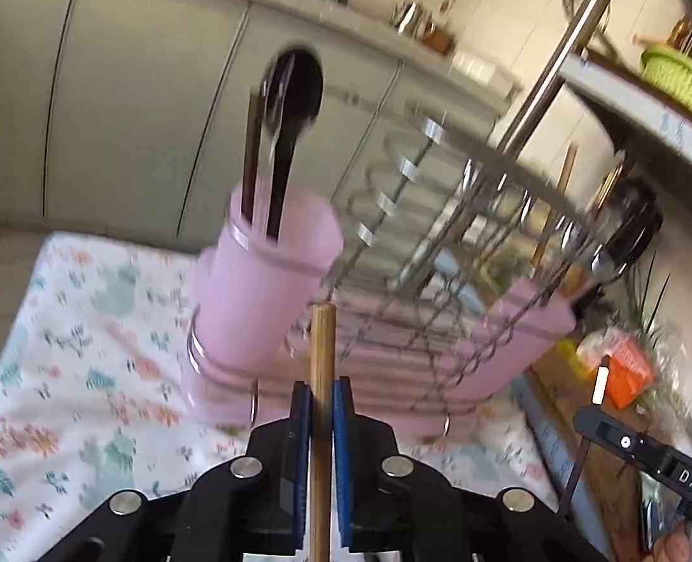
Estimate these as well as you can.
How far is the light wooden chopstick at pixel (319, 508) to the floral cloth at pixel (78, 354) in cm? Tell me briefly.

Roughly 22.6 cm.

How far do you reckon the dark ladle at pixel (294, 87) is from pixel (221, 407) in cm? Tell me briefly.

Straight line: 20.0 cm.

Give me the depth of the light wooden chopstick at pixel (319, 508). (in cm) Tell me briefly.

Close to 10.8 cm.

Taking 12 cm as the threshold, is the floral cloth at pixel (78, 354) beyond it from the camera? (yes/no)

Yes.

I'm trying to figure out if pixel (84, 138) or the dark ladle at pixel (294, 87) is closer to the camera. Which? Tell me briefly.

Closer: the dark ladle at pixel (294, 87)

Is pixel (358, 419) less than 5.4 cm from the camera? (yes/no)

No.

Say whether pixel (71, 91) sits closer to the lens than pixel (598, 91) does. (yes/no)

No.

